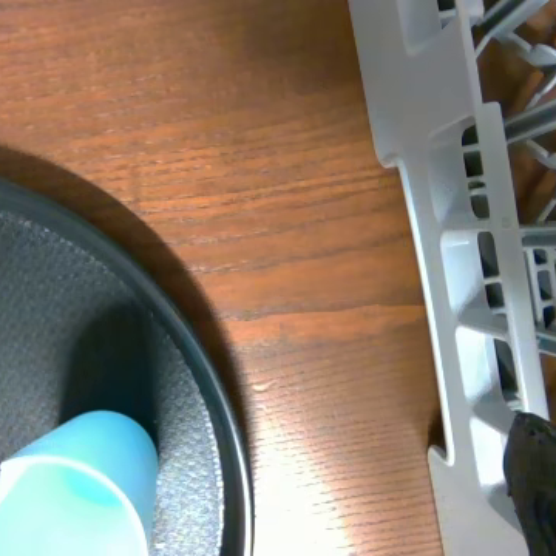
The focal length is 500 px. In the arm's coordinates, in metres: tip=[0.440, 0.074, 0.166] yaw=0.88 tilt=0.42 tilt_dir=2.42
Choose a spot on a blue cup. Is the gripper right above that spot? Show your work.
Blue cup: at (74, 496)
Spot straight below the gripper: (246, 336)
Offset right in the image: about -0.087 m
Offset up in the image: about -0.081 m
Image right, in the arm's axes = (cos(yaw), sin(yaw)) = (cos(0.88), sin(0.88)) = (0.637, 0.771)
Image up, in the arm's axes = (-sin(yaw), cos(yaw)) = (-0.771, 0.637)
Move = offset right * image right + offset up * image up = -0.087 * (0.637, 0.771) + (-0.081) * (-0.771, 0.637) = (0.007, -0.119) m
Target = tip + move = (0.440, 0.074) + (0.007, -0.119) = (0.447, -0.045) m
Distance to move = sqrt(0.007^2 + (-0.119)^2) = 0.119 m
Lined up (within 0.02 m)? 0.119 >= 0.02, so no
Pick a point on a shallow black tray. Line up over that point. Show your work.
Shallow black tray: at (36, 334)
Spot straight below the gripper: (246, 336)
Offset right in the image: about -0.112 m
Offset up in the image: about 0.001 m
Image right, in the arm's axes = (cos(yaw), sin(yaw)) = (cos(0.88), sin(0.88)) = (0.637, 0.771)
Image up, in the arm's axes = (-sin(yaw), cos(yaw)) = (-0.771, 0.637)
Move = offset right * image right + offset up * image up = -0.112 * (0.637, 0.771) + 0.001 * (-0.771, 0.637) = (-0.072, -0.086) m
Target = tip + move = (0.440, 0.074) + (-0.072, -0.086) = (0.368, -0.012) m
Distance to move = sqrt((-0.072)^2 + (-0.086)^2) = 0.112 m
Lined up to begin with (within 0.02 m)? 0.112 >= 0.02, so no
